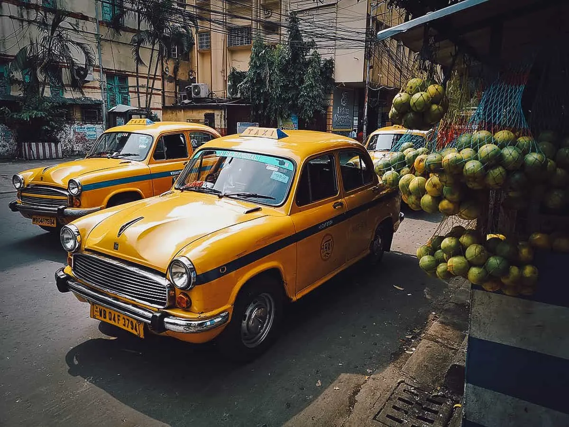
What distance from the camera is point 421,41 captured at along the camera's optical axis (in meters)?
2.89

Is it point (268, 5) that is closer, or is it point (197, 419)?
point (197, 419)

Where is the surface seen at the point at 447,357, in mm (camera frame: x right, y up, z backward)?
(1492, -1322, -3715)

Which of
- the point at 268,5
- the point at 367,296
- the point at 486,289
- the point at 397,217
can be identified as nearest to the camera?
the point at 486,289

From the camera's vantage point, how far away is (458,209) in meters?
2.24

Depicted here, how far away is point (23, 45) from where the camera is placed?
768 inches

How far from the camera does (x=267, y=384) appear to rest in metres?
3.33

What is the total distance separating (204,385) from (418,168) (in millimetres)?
2368

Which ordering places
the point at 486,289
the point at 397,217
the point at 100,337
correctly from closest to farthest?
the point at 486,289 → the point at 100,337 → the point at 397,217

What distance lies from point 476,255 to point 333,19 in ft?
62.7

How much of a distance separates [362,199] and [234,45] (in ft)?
72.0

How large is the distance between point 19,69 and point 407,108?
21602 mm

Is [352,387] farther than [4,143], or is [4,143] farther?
[4,143]

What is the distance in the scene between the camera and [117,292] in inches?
131

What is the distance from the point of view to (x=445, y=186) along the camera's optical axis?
2.21 meters

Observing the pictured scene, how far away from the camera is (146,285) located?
10.4 feet

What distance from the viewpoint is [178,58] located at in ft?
84.5

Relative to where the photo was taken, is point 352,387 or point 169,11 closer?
point 352,387

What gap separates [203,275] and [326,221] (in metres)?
1.71

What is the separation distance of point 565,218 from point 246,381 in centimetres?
257

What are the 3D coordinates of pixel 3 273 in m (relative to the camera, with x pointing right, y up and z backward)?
(-3.75, -0.81, -5.41)

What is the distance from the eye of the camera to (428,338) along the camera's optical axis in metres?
4.04

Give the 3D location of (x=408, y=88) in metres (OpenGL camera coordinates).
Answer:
(0.76, 0.77, -2.51)
